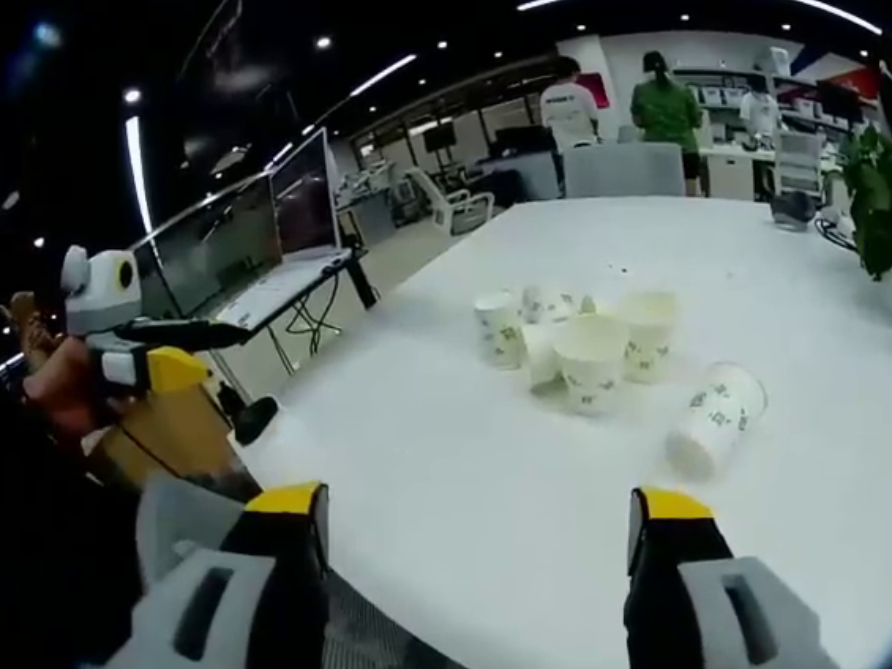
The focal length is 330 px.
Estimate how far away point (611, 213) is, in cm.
85.9
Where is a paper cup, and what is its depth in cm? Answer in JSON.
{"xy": [592, 341], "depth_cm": 29.0}
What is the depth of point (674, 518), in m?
0.064
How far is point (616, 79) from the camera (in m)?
3.075
